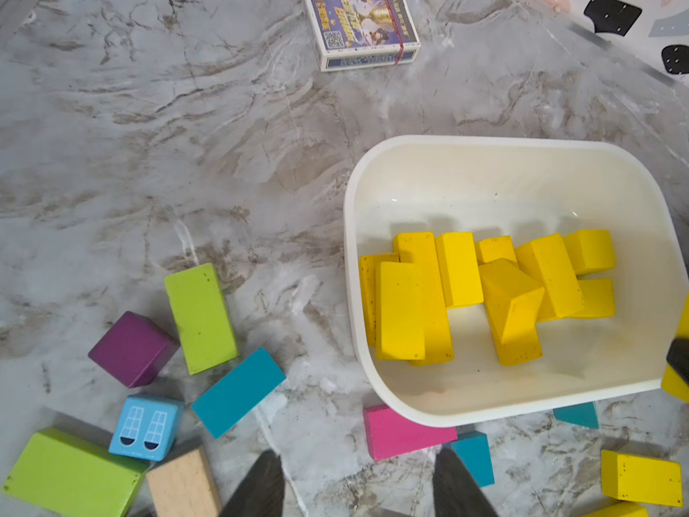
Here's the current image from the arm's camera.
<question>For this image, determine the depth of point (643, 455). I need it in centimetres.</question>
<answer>27.0</answer>
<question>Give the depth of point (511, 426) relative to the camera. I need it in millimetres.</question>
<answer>255</answer>
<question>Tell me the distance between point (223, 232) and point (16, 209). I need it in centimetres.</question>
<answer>12.3</answer>
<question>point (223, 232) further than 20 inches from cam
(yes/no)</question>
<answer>No</answer>
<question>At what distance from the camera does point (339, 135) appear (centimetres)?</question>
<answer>28.2</answer>
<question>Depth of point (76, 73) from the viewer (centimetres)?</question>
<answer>25.6</answer>
